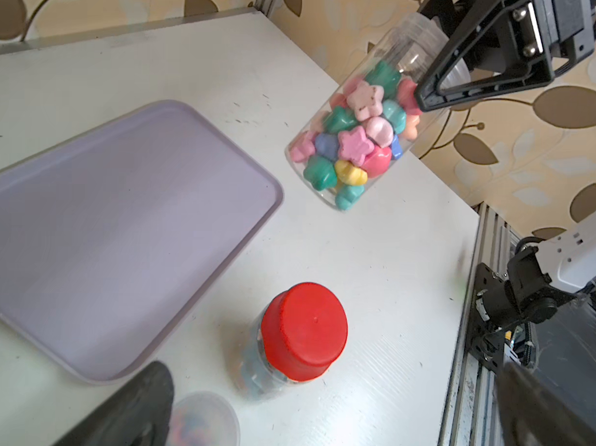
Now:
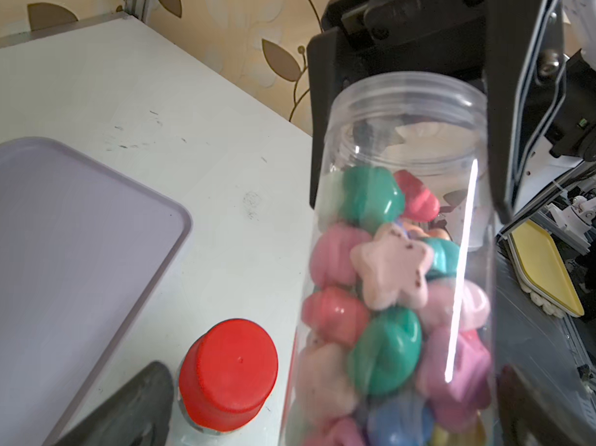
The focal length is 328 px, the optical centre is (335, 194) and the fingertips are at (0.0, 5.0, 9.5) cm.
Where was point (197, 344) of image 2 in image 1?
[281, 296]
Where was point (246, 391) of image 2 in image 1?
[317, 348]
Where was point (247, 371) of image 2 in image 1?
[320, 331]
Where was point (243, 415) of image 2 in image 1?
[311, 368]
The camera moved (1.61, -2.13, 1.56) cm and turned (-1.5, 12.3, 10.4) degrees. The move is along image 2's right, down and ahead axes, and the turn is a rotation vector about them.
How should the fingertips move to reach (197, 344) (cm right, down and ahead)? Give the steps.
Same point in image 1: (281, 296)
Lens distortion: small
Without the rotation = (281, 296) rotated by (1.5, -12.3, -10.4) degrees = (226, 307)
Parallax in y = 307 − 344 = -37 px
Pixels from centre = 307 − 194 = 113 px
Depth = (focal length × move down − pixels from centre × move ahead) / parallax = (328 × (-2.13) − 113 × 1.56) / (-37) = (-698.64 − 176.28) / (-37) = -874.92 / (-37) = 23.6 cm
Right of the camera ≈ -10.0 cm
Down from the camera ≈ 10.2 cm
Offset = (right, down, depth) − fingertips = (-10.0, 10.2, 23.6) − (0.0, 5.0, 9.5) = (-10.0, 5.2, 14.1) cm
Between the fingers? no
